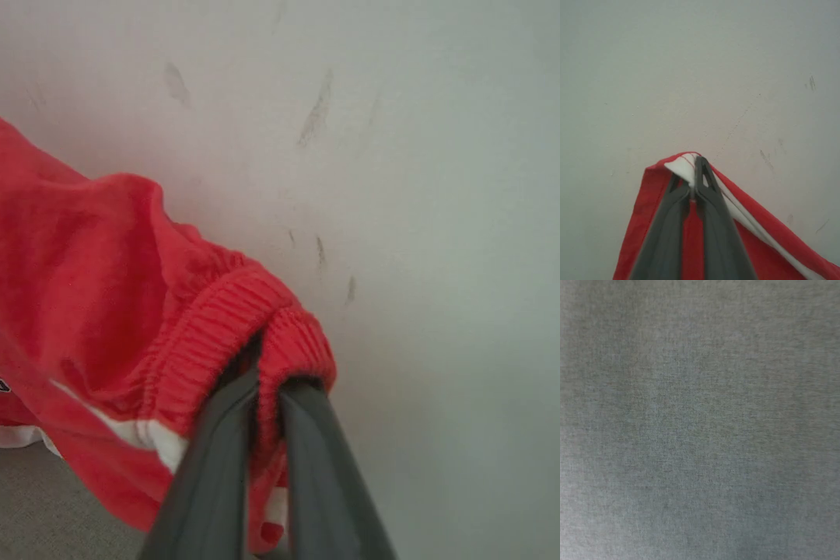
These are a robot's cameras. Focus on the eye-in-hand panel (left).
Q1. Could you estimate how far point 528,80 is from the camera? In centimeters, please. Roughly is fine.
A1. 10

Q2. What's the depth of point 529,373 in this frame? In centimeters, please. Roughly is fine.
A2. 14

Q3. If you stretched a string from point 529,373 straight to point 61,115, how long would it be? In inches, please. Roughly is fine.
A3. 9

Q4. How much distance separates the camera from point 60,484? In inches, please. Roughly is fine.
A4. 11

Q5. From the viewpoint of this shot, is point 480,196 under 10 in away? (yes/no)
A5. Yes

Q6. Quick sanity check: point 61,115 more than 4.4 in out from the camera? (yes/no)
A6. Yes

